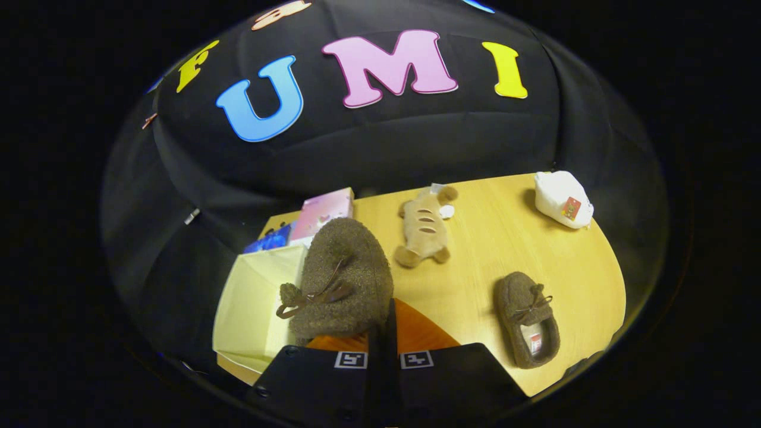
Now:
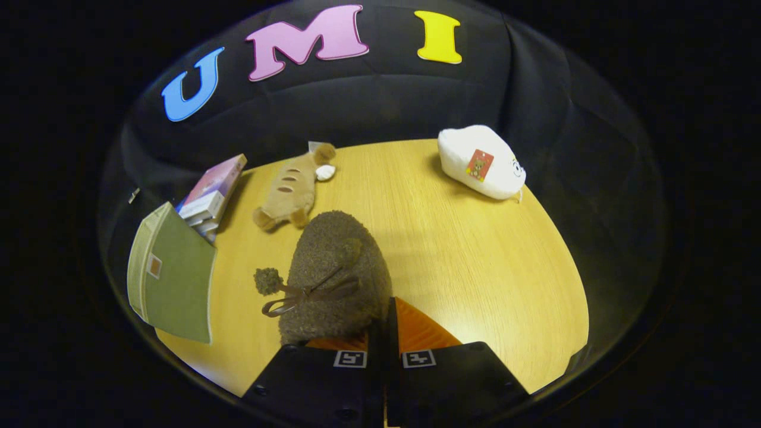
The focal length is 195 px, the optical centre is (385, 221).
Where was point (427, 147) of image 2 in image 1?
[517, 184]
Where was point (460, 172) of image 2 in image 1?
[554, 211]
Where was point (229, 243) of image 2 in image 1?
hidden
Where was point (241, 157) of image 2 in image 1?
[349, 190]
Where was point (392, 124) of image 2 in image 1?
[479, 160]
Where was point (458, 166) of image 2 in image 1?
[552, 207]
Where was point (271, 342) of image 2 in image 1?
hidden
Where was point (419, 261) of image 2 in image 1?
[537, 281]
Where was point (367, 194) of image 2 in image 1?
[489, 230]
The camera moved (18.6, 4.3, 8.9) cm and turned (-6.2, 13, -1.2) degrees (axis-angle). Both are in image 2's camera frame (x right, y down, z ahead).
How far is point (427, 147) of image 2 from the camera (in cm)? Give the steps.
Match in image 1: (517, 184)
Lens distortion: too large to triangulate
Depth ≈ 50.6 cm
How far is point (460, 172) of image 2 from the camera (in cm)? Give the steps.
Match in image 1: (554, 211)
Lens distortion: too large to triangulate
Depth ≈ 33.4 cm
